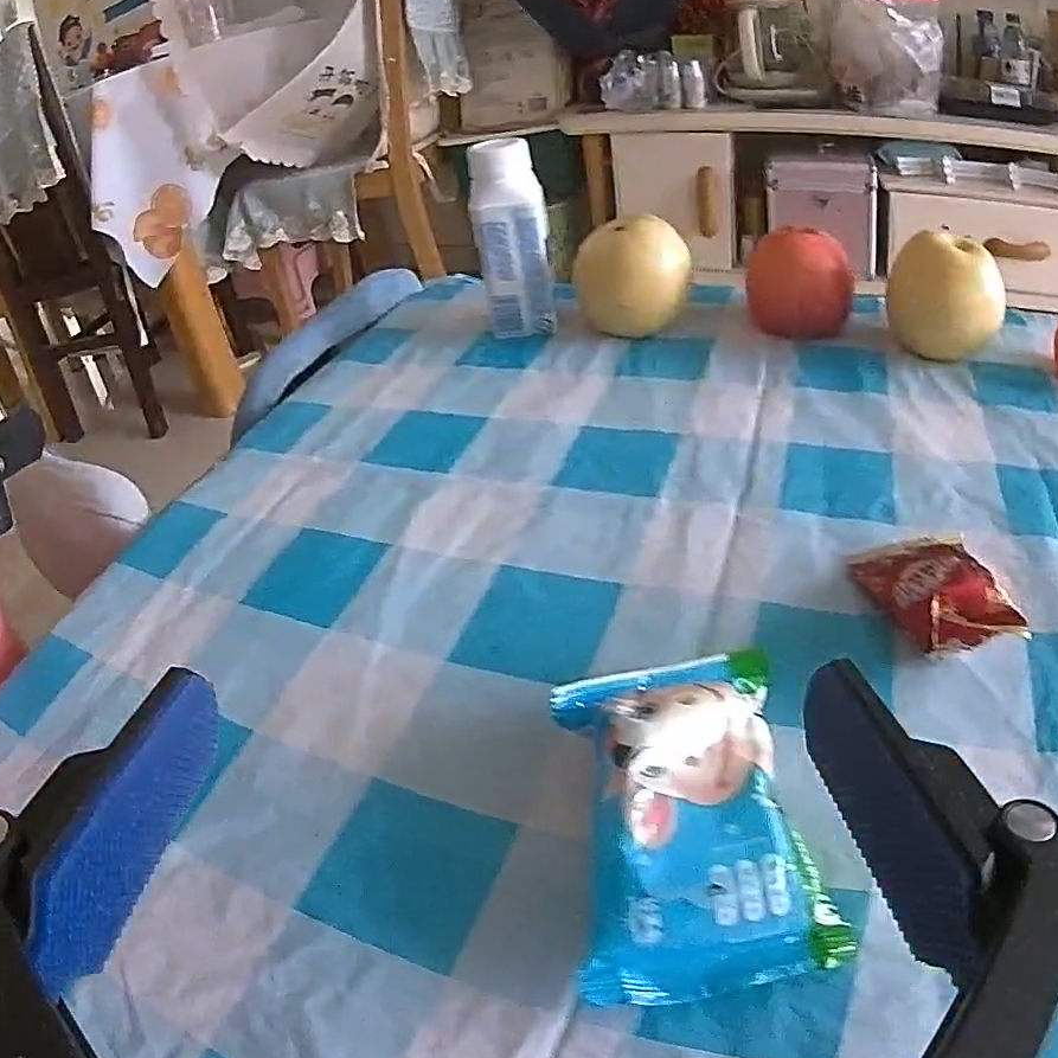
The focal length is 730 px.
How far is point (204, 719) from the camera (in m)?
0.104
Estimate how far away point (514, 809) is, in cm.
21.7
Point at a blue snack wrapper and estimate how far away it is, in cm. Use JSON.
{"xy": [694, 841], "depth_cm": 17.2}
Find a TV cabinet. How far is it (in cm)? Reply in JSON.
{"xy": [986, 218], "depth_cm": 113.8}
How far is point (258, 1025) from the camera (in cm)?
15.9
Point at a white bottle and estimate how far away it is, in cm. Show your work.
Pixel: (512, 241)
Opposite edges: (477, 244), (548, 232)
Size in the image = √((548 − 477)² + (244 − 232)²) = 72 px
True size ≈ 4.8 cm
Depth = focal length × true size ÷ size in the image = 730 × 4.8 ÷ 72 = 48.7 cm
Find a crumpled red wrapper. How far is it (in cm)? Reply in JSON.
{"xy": [935, 591], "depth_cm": 21.9}
